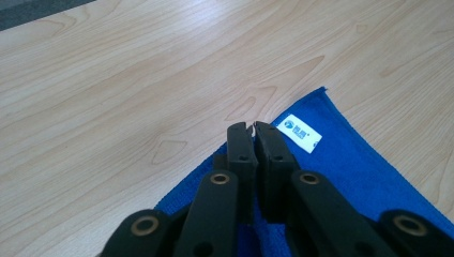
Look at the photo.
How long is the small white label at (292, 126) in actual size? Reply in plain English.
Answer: From one end to the other, the small white label at (292, 126) is roughly 0.034 m.
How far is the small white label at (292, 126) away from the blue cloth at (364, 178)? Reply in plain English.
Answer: The actual distance between the small white label at (292, 126) and the blue cloth at (364, 178) is close to 0.072 m.
